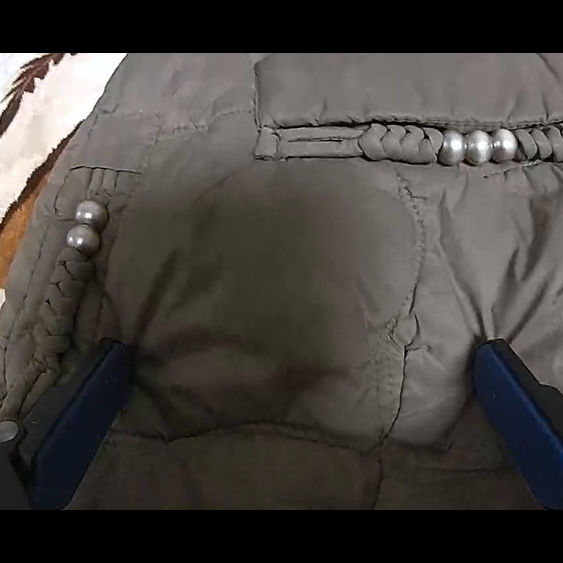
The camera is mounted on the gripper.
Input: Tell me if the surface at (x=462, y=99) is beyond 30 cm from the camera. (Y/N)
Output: N.
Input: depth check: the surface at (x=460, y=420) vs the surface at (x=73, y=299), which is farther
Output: The surface at (x=73, y=299).
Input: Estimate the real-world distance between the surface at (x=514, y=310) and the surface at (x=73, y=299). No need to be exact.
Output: 13 cm.
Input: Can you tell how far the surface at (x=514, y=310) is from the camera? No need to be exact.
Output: 10 cm.
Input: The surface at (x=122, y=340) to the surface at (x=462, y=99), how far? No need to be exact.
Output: 13 cm.
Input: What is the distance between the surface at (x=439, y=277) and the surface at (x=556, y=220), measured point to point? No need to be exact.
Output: 4 cm.
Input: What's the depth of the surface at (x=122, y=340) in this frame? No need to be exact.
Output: 10 cm.
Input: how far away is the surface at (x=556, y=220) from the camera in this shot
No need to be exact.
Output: 10 cm.
